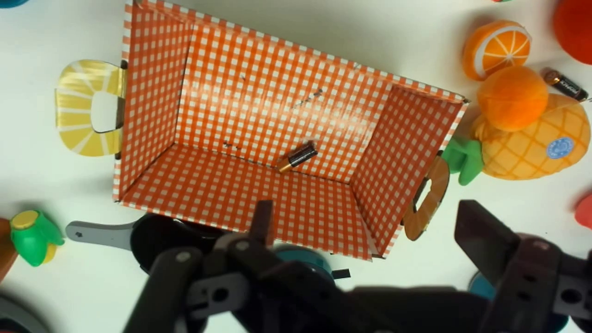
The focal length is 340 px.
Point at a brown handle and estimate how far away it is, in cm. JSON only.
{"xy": [437, 189], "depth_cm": 27.7}
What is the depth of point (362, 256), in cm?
34.5
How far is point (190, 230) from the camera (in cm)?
40.7
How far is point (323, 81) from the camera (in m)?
0.35
